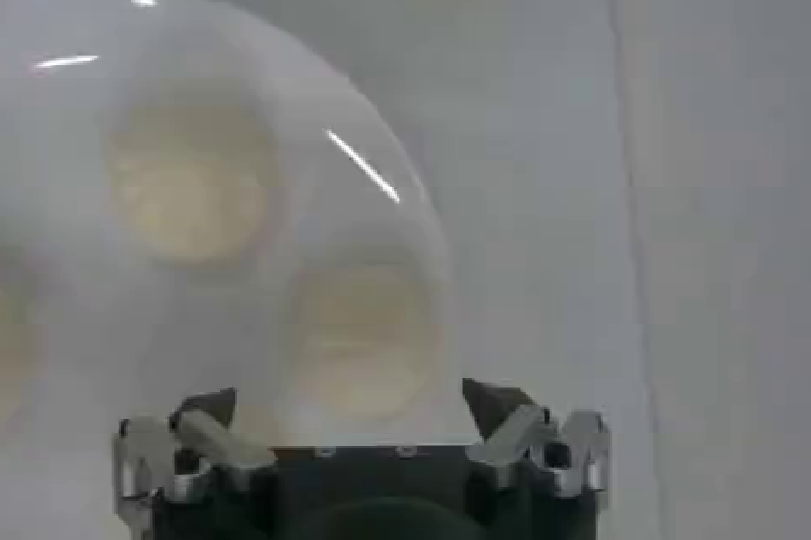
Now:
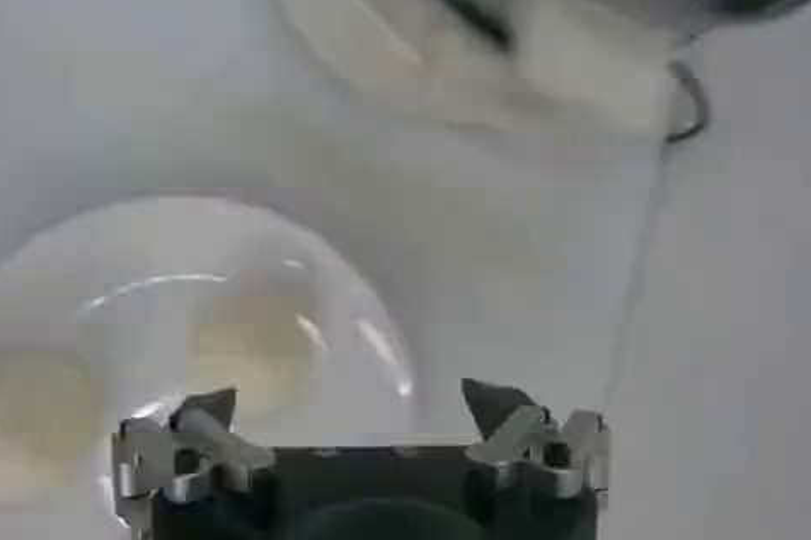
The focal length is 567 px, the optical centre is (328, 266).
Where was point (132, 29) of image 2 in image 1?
out of view
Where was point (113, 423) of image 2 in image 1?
[42, 317]
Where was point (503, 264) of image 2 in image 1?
[457, 13]
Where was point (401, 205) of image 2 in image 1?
out of view
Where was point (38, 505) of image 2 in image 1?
out of view
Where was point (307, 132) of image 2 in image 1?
out of view
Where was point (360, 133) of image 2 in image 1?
out of view
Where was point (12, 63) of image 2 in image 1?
out of view
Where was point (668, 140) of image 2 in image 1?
out of view
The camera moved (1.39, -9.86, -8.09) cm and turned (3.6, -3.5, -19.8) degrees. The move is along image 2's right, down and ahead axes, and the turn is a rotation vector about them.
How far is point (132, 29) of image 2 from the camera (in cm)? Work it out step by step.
In image 1: out of view, so can't triangulate
Estimated depth ≈ 35.5 cm
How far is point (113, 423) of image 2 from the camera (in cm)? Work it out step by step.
In image 1: (42, 317)
Lens distortion: small
Corrected for the turn = (42, 317) rotated by (-3.6, 3.5, 19.8) degrees = (77, 259)
Parallax in y = 259 - 423 = -164 px
Pixels from centre = 259 - 266 = -7 px
Depth = (focal length * move down - pixels from centre * move ahead) / parallax = (567 * (-9.86) - (-7) * (-8.09)) / (-164) = (-5590.62 - 56.63) / (-164) = -5647.25 / (-164) = 34.4 cm
